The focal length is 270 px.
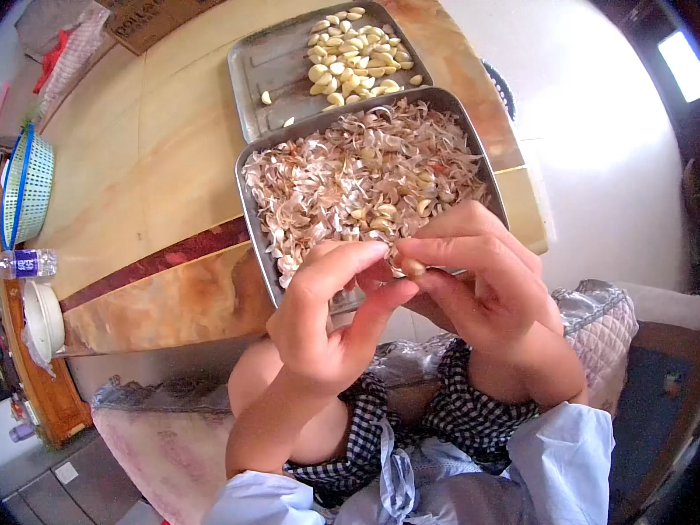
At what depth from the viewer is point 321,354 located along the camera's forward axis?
0.368 ft

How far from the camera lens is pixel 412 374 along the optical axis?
48.7 cm

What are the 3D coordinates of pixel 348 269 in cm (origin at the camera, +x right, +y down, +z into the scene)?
(-0.1, 0.3, 10.4)

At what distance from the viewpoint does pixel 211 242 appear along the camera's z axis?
0.31 metres

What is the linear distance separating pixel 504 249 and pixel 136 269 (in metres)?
0.45

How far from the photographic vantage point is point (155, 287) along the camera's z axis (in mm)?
319

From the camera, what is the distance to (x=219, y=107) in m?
0.29

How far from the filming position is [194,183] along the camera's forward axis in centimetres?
30.8

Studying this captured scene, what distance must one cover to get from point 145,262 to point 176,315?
9.4 centimetres

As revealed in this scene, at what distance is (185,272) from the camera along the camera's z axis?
0.31 meters

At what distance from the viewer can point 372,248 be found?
0.11 m

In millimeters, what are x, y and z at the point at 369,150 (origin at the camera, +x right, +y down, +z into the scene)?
(21, -117, 266)

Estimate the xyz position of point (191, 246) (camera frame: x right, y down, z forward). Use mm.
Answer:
(-206, -20, 307)

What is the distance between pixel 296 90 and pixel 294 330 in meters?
0.31

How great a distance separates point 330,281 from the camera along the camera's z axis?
0.331 ft
